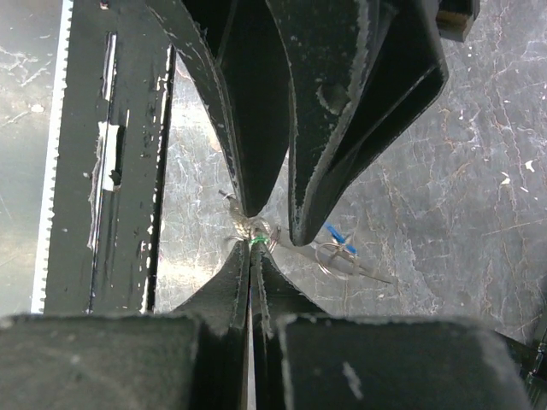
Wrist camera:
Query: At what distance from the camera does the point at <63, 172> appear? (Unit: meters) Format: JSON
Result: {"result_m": 0.38}
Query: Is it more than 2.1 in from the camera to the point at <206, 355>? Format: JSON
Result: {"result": false}
